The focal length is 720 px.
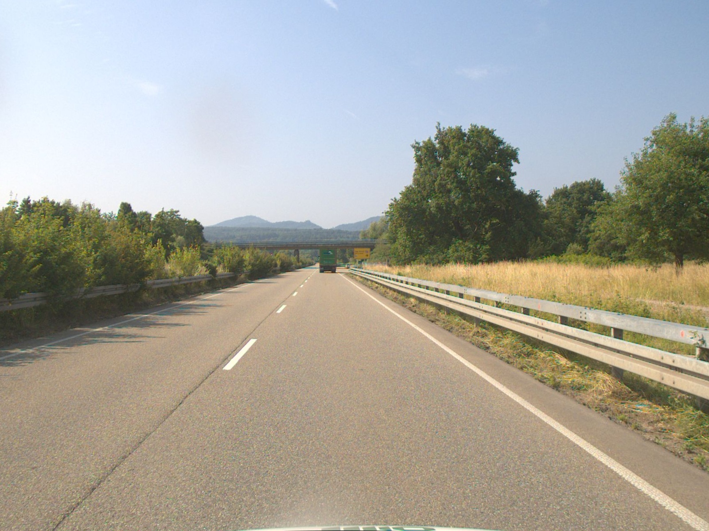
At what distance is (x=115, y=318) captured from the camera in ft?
69.0

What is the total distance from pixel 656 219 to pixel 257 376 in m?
25.5

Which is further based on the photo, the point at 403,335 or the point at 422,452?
the point at 403,335

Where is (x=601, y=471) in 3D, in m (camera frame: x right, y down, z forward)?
(1.86, 1.48, 5.44)

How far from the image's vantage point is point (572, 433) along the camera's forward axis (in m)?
6.74

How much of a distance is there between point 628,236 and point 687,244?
2903mm

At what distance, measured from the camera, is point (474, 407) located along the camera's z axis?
7.80 metres

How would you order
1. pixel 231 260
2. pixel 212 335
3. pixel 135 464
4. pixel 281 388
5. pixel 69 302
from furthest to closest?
pixel 231 260 → pixel 69 302 → pixel 212 335 → pixel 281 388 → pixel 135 464

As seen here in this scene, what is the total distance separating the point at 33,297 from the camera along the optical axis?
16.5m

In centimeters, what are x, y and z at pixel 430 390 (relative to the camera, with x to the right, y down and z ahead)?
(95, 148, 896)

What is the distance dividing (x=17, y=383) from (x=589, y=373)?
294 inches

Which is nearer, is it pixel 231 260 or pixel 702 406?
pixel 702 406

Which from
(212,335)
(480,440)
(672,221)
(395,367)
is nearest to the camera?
(480,440)

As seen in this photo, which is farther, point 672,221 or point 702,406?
point 672,221

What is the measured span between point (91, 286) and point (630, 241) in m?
25.6

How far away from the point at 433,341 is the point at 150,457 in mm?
9273

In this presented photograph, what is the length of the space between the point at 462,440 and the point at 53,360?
7617 millimetres

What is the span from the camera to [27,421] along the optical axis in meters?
6.93

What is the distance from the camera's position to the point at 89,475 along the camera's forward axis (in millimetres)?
5244

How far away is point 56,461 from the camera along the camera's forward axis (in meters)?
5.56

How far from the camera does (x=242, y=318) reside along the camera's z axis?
20.1m

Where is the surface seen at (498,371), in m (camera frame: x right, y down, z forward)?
(2.10, 1.47, 10.48)

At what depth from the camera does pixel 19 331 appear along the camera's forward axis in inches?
624
